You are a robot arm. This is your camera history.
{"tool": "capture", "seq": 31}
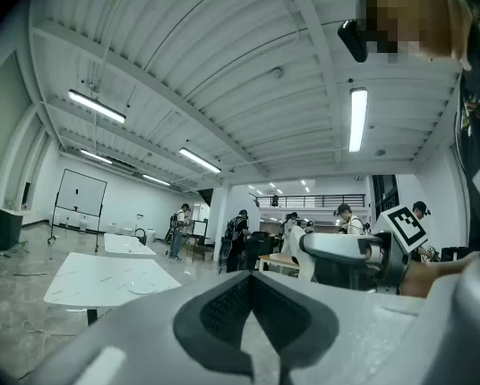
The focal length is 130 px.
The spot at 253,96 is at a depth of 1.7 m.
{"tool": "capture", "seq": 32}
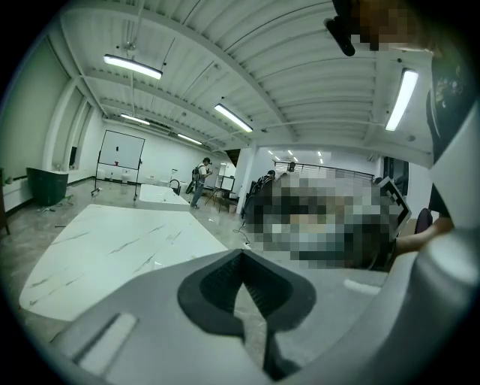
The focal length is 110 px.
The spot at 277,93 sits 1.7 m from the camera.
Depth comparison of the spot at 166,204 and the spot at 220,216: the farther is the spot at 220,216.
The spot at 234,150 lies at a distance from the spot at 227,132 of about 1.3 m.
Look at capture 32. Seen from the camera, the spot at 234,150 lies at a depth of 4.9 m.
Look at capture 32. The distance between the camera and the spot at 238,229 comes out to 2.7 m.
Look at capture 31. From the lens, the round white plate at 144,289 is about 0.5 m away.
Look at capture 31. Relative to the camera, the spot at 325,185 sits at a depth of 6.0 m.
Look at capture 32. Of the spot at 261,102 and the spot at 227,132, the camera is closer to the spot at 261,102.
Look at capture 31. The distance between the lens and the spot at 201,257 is 4.3 m.
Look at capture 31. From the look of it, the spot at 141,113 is 2.2 m from the camera.
